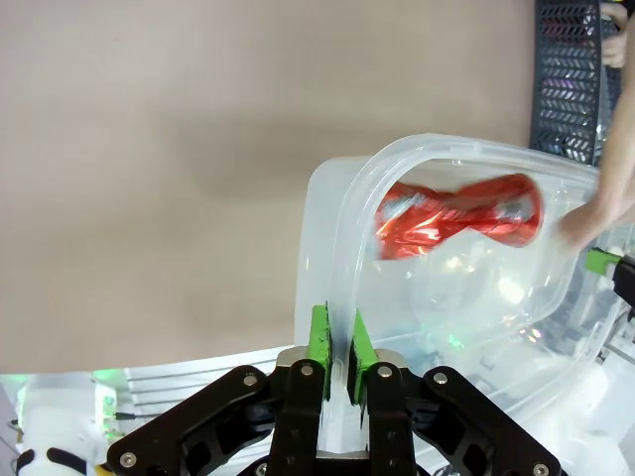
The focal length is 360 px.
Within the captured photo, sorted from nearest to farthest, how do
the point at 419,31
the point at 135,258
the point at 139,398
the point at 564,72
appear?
1. the point at 135,258
2. the point at 419,31
3. the point at 564,72
4. the point at 139,398

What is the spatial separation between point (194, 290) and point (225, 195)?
104 millimetres

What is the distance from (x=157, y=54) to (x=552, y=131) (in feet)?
1.742

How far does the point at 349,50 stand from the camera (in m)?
0.330

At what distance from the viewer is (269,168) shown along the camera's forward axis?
344 mm

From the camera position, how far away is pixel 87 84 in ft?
0.796

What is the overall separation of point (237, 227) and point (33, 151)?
21.6 centimetres

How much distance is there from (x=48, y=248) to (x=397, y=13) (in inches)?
17.09

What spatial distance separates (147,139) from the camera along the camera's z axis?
285 mm

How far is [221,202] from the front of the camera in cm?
33.5

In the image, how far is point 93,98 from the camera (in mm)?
250

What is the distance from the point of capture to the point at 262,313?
0.402 m

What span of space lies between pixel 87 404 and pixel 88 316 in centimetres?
21.8

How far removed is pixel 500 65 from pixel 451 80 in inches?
4.22

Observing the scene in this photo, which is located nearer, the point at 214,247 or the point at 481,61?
the point at 214,247

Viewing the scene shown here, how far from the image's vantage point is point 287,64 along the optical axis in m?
0.312

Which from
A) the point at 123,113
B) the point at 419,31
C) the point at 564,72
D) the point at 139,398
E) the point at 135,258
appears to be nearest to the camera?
the point at 123,113

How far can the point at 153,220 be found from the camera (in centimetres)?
31.3

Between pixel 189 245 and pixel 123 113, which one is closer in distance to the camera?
pixel 123 113

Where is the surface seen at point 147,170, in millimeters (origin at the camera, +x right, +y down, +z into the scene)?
(-153, -66, 294)

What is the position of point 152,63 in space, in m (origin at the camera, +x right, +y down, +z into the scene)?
(-0.142, -0.155, 0.261)

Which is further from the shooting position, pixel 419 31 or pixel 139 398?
pixel 139 398

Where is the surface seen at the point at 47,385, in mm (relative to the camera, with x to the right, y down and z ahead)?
(-397, 209, 392)
